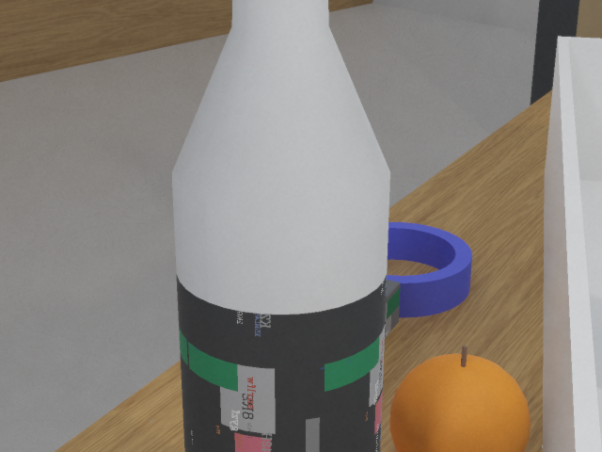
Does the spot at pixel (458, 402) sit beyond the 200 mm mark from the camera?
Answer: Yes
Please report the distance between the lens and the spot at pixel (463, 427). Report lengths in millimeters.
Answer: Approximately 476 mm
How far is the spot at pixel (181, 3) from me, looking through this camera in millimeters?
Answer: Approximately 4336 mm
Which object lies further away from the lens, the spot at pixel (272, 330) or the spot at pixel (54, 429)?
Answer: The spot at pixel (54, 429)
